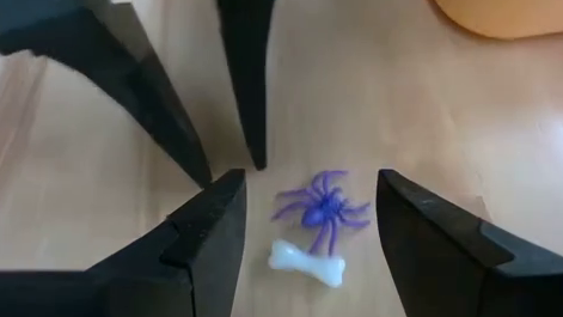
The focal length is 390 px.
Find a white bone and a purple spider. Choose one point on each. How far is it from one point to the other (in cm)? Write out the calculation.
White bone: at (288, 258), depth ≈ 13.0 cm
Purple spider: at (328, 209), depth ≈ 13.9 cm
Offset in the image plane ≈ 2.0 cm
Depth offset = 13.9 − 13.0 = 0.9 cm
Straight-line distance = √(offset in the image plane² + depth offset²) = √(2.0² + 0.9²) = 2.2 cm
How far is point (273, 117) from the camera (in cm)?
16.1
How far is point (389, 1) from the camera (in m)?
0.20
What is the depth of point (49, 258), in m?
0.13
